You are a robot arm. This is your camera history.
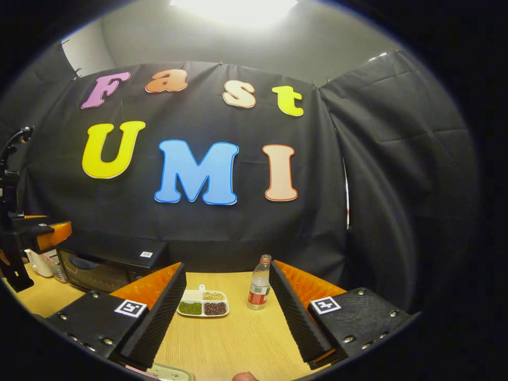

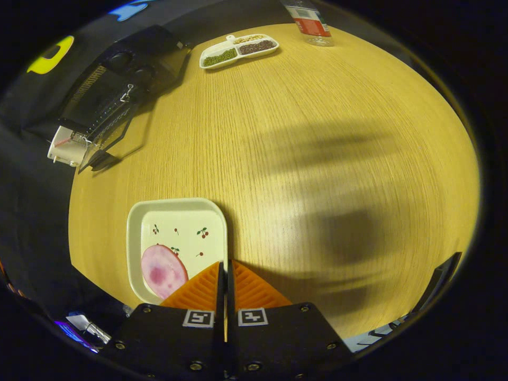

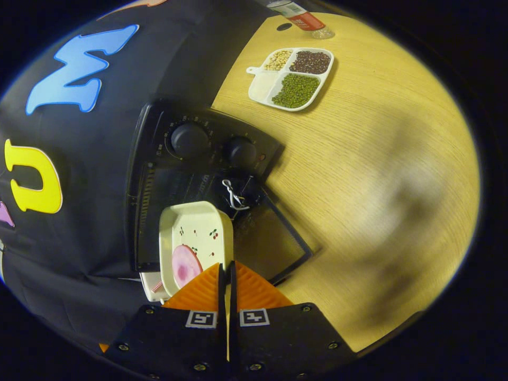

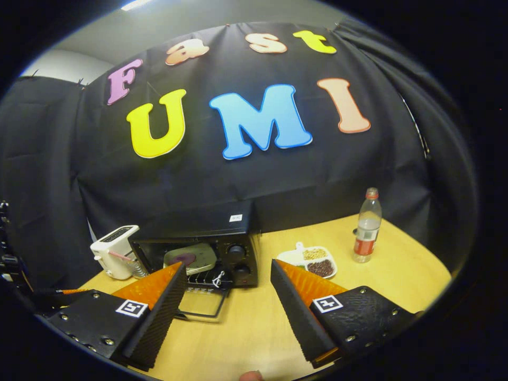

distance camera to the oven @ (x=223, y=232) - 32.9 centimeters
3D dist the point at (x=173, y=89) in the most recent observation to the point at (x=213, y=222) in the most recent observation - 63.2 centimeters
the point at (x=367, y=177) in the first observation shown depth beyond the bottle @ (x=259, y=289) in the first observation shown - 30.6 centimeters
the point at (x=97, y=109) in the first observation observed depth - 47.7 centimeters
